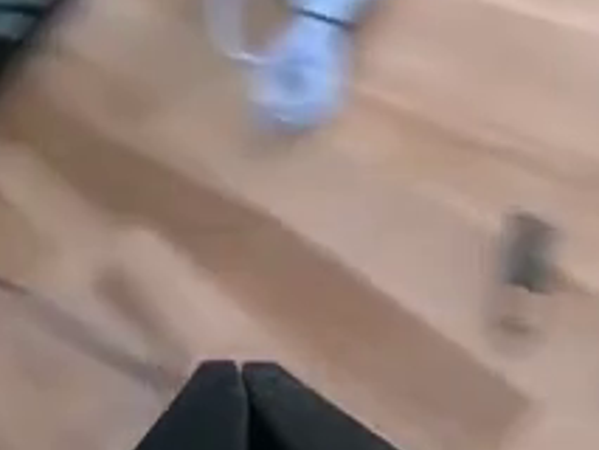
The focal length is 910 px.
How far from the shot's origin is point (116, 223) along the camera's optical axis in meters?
0.489

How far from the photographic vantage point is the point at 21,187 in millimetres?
556

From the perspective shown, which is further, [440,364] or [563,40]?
[563,40]

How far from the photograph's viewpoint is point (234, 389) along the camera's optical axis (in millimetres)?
96

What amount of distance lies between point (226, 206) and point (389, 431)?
152mm

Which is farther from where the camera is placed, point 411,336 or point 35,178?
point 35,178

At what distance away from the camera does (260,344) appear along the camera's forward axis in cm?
39.8

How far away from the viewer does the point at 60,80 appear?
1.949 ft

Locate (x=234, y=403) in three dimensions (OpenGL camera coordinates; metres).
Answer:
(-0.007, -0.018, -0.091)

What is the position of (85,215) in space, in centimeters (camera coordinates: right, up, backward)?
(-12.1, 0.5, -50.7)

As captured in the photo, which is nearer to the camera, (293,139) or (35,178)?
(293,139)

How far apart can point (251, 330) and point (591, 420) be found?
148mm

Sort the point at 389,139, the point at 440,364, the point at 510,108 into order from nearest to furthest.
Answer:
the point at 440,364, the point at 510,108, the point at 389,139

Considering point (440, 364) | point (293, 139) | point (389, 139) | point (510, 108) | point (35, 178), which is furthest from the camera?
point (35, 178)

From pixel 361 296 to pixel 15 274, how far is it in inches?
8.98

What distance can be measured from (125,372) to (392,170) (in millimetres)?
156

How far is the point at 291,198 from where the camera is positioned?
43.2cm

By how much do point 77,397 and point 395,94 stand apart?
20.9 centimetres

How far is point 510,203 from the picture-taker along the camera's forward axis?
1.220 feet

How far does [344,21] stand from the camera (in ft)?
1.509

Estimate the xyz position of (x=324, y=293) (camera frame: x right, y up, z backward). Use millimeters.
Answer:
(9, -30, -395)

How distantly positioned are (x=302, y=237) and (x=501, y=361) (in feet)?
0.369

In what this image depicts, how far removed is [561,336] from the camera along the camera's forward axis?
1.098 ft
